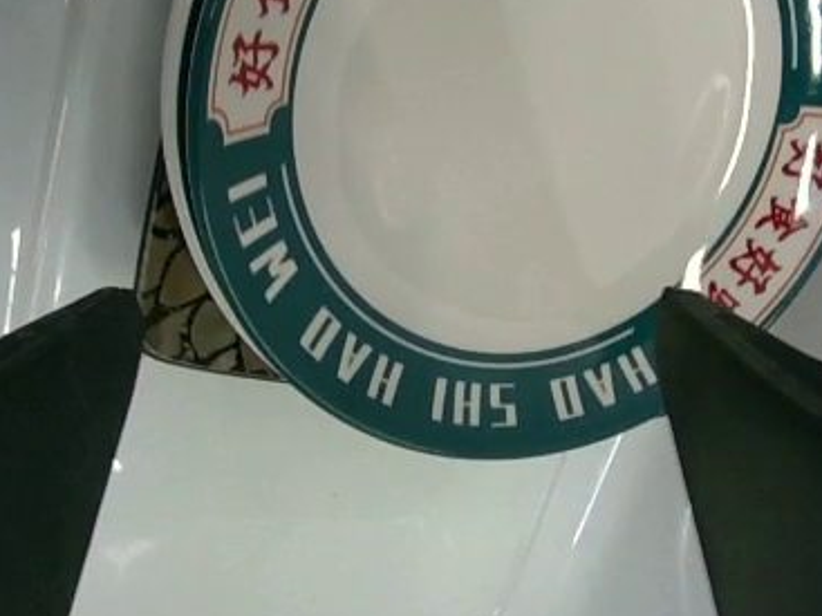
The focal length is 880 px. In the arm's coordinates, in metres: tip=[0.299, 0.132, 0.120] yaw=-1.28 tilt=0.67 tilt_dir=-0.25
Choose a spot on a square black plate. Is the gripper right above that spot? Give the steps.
Square black plate: at (189, 308)
Where the gripper would land: (296, 195)
Offset right in the image ≈ -0.026 m
Offset up in the image ≈ -0.033 m
Image right, in the arm's axes = (cos(yaw), sin(yaw)) = (cos(-1.28), sin(-1.28)) = (0.287, -0.958)
Image up, in the arm's axes = (-sin(yaw), cos(yaw)) = (0.958, 0.287)
Move = offset right × image right + offset up × image up = -0.026 × (0.287, -0.958) + (-0.033) × (0.958, 0.287) = (-0.039, 0.015) m
New position = tip + move = (0.299, 0.132) + (-0.039, 0.015) = (0.260, 0.147) m
Length of the move = √((-0.039)² + 0.015²) = 0.042 m
Lined up (within 0.02 m)? 0.042 ≥ 0.02, so no
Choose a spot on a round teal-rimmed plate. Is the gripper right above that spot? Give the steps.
Round teal-rimmed plate: at (536, 90)
Where the gripper would land: (296, 195)
Offset right in the image ≈ 0.065 m
Offset up in the image ≈ 0.020 m
Image right, in the arm's axes = (cos(yaw), sin(yaw)) = (cos(-1.28), sin(-1.28)) = (0.287, -0.958)
Image up, in the arm's axes = (-sin(yaw), cos(yaw)) = (0.958, 0.287)
Move = offset right × image right + offset up × image up = 0.065 × (0.287, -0.958) + 0.020 × (0.958, 0.287) = (0.038, -0.057) m
New position = tip + move = (0.299, 0.132) + (0.038, -0.057) = (0.337, 0.075) m
Length of the move = √(0.038² + (-0.057)²) = 0.069 m
Lined up (within 0.02 m)? 0.069 ≥ 0.02, so no
